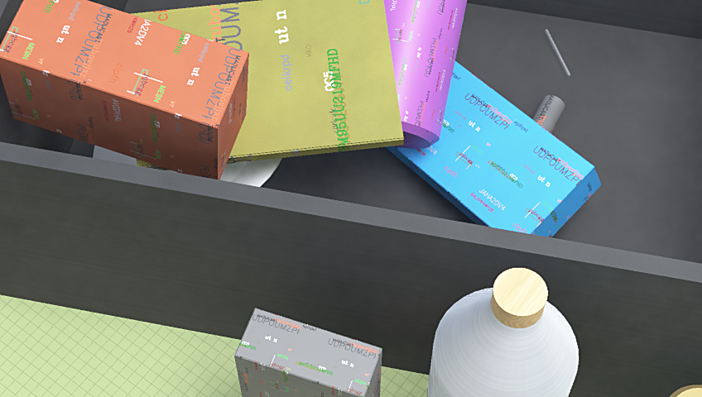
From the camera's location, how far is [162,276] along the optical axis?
3.140 ft

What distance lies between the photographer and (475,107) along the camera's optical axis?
3.495 feet

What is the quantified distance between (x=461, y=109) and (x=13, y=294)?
0.403 m

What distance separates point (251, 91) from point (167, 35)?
0.110m

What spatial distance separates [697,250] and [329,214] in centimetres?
38.7

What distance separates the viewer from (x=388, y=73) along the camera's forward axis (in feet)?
3.185

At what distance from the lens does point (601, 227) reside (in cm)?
107.8

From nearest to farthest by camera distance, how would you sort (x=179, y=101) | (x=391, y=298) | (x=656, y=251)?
(x=179, y=101) < (x=391, y=298) < (x=656, y=251)

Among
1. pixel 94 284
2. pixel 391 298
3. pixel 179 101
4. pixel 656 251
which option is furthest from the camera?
pixel 656 251

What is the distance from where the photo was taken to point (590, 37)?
1.187 metres

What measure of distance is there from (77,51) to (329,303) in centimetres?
25.9

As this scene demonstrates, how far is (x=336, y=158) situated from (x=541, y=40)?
0.233 m

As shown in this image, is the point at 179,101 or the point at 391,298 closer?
the point at 179,101

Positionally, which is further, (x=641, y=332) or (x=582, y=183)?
(x=582, y=183)

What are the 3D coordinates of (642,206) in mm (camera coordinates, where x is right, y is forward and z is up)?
(252, 1090, -7)

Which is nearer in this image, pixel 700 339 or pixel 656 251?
pixel 700 339

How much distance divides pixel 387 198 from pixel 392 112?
0.153 m

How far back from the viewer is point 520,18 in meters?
1.199

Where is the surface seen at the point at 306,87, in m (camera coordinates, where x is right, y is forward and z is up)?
(-0.034, 0.967, 0.085)

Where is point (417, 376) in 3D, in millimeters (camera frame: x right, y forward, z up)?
(53, 1010, -142)

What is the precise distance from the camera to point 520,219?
101.1 centimetres

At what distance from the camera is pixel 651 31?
1.190 meters

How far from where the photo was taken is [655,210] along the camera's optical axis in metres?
1.087
